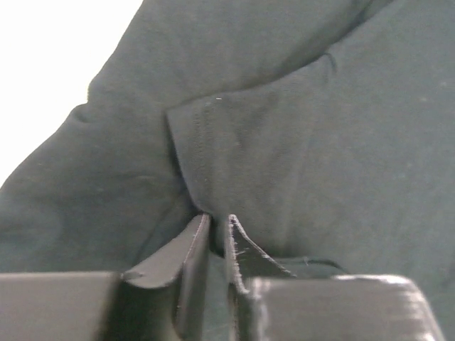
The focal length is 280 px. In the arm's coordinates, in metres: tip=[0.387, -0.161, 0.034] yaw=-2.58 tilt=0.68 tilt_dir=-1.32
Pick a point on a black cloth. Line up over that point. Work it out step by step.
Black cloth: at (296, 116)
Going straight down, the gripper lands at: (211, 209)
Error right in the image: about 0.055 m
Error up in the image: about 0.053 m
Image right, in the arm's axes = (cos(yaw), sin(yaw)) = (cos(-2.58), sin(-2.58)) = (-0.846, -0.533)
Image up, in the arm's axes = (-sin(yaw), cos(yaw)) = (0.533, -0.846)
Move = error right * image right + error up * image up = 0.055 * (-0.846, -0.533) + 0.053 * (0.533, -0.846) = (-0.018, -0.074) m
Target = tip + move = (0.387, -0.161) + (-0.018, -0.074) = (0.369, -0.235) m
Distance to move = sqrt((-0.018)^2 + (-0.074)^2) = 0.076 m
Lined up to begin with (within 0.02 m)? 0.076 >= 0.02, so no
